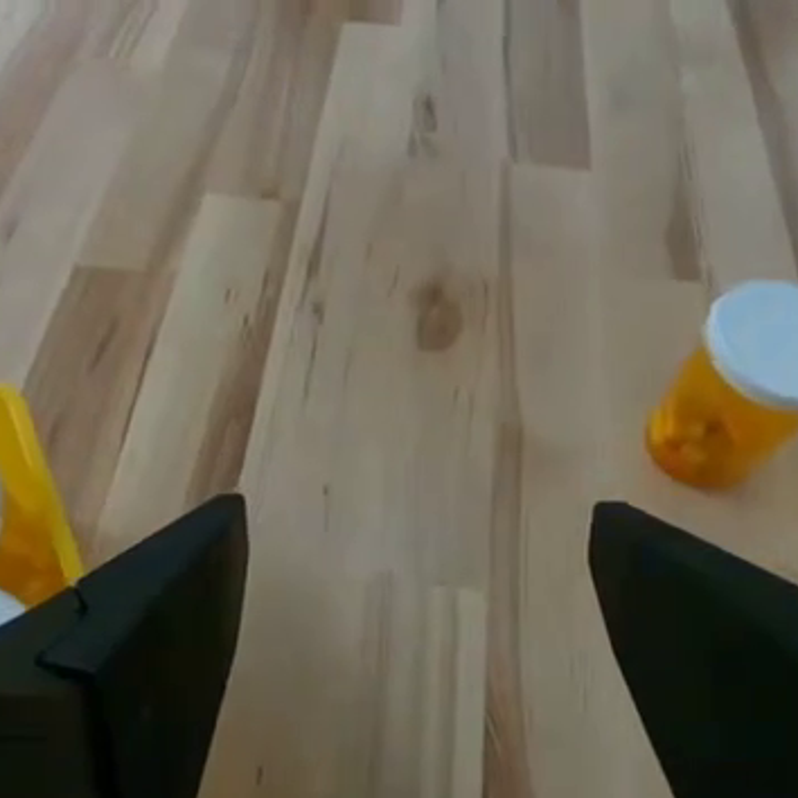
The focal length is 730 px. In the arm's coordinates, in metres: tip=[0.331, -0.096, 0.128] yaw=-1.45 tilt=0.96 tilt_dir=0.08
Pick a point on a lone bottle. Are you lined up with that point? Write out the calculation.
Lone bottle: at (756, 386)
Where the gripper would land if lowered vertically: (376, 732)
Gap right in the picture ≈ 0.106 m
Gap up in the picture ≈ 0.079 m
Picture right, in the arm's axes = (cos(yaw), sin(yaw)) = (cos(-1.45), sin(-1.45)) = (0.121, -0.993)
Picture up, in the arm's axes = (-sin(yaw), cos(yaw)) = (0.993, 0.121)
Move = gap right × picture right + gap up × picture up = 0.106 × (0.121, -0.993) + 0.079 × (0.993, 0.121) = (0.091, -0.096) m
Goal = tip + move = (0.331, -0.096) + (0.091, -0.096) = (0.422, -0.192) m
Length of the move = √(0.091² + (-0.096)²) = 0.132 m
Lined up (within 0.02 m)? 0.132 ≥ 0.02, so no
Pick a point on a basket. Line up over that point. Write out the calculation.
Basket: at (7, 429)
Where the gripper would land if lowered vertically: (376, 732)
Gap right in the picture ≈ -0.106 m
Gap up in the picture ≈ 0.065 m
Picture right, in the arm's axes = (cos(yaw), sin(yaw)) = (cos(-1.45), sin(-1.45)) = (0.121, -0.993)
Picture up, in the arm's axes = (-sin(yaw), cos(yaw)) = (0.993, 0.121)
Move = gap right × picture right + gap up × picture up = -0.106 × (0.121, -0.993) + 0.065 × (0.993, 0.121) = (0.052, 0.113) m
Goal = tip + move = (0.331, -0.096) + (0.052, 0.113) = (0.383, 0.017) m
Length of the move = √(0.052² + 0.113²) = 0.124 m
Lined up before the move (within 0.02 m)? 0.124 ≥ 0.02, so no
